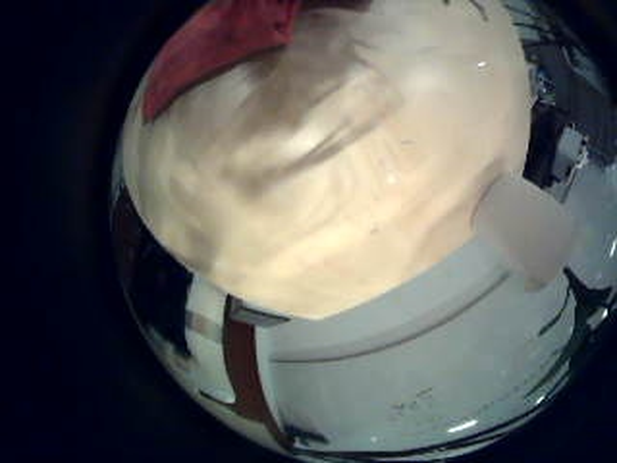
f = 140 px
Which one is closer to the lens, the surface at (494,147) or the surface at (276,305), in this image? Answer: That's the surface at (494,147).
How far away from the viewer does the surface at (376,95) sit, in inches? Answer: Roughly 4.2 in from the viewpoint.
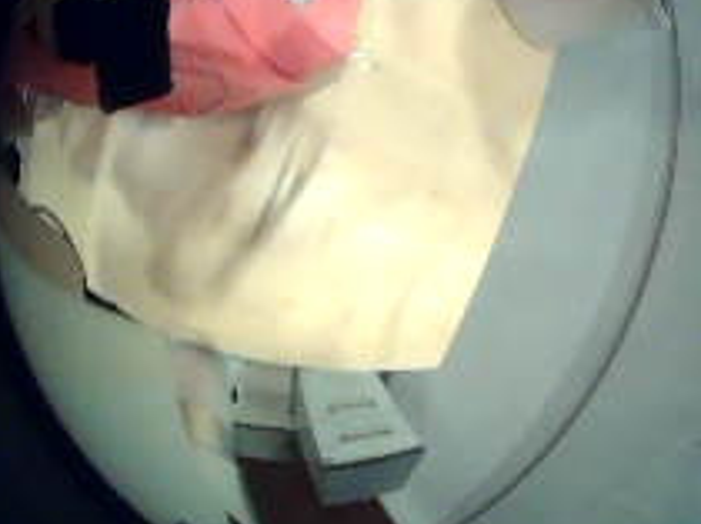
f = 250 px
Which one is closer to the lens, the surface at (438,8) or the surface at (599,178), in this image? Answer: That's the surface at (438,8).
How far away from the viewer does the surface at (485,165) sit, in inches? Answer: Roughly 10.9 in from the viewpoint.
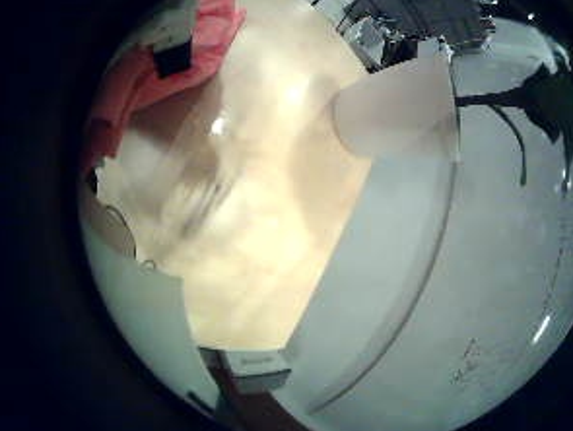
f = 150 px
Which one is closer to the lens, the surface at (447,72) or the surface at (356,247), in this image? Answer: That's the surface at (447,72).
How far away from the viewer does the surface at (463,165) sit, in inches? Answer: Roughly 12.2 in from the viewpoint.
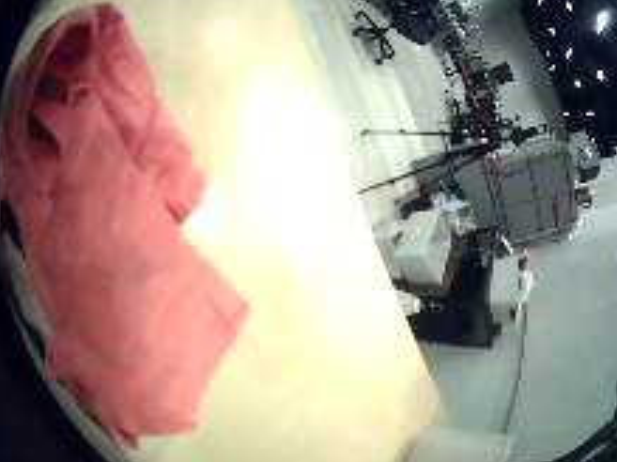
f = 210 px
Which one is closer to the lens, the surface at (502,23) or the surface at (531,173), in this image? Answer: That's the surface at (531,173).
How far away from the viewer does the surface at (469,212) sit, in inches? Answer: Roughly 53.7 in from the viewpoint.
